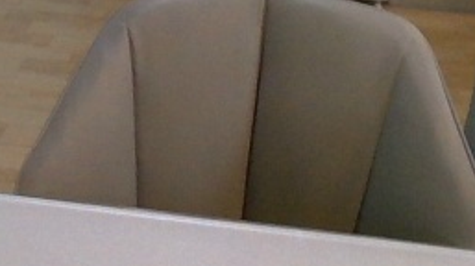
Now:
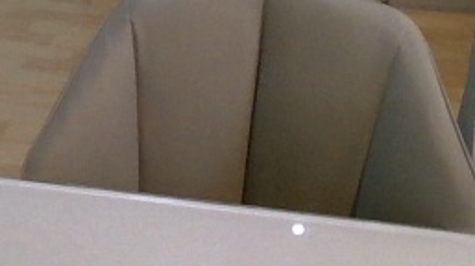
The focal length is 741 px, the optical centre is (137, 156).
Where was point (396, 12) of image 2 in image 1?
[401, 19]
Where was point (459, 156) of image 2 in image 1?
[466, 169]
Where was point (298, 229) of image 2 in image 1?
[299, 246]
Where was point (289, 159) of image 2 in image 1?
[290, 171]
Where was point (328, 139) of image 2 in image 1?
[330, 151]
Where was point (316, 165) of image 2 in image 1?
[319, 177]
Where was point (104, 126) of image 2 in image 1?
[100, 138]
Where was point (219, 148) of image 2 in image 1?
[218, 160]
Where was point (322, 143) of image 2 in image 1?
[324, 154]
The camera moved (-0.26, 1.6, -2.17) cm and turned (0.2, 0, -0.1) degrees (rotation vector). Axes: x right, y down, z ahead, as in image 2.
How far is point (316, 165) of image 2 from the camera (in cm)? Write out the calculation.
In image 1: (319, 177)
Lens distortion: small
Without the rotation = (319, 177) rotated by (-0.2, 0, 0.1) degrees = (319, 180)
Shift in y = 180 - 165 = 15 px
Pixels from centre = 180 - 156 = 24 px
Depth = (focal length * move down - pixels from centre * move ahead) / shift = (741 * 1.6 - 24 * (-2.17)) / 15 = (1185.6 - (-52.08)) / 15 = 1237.68 / 15 = 82.5 cm
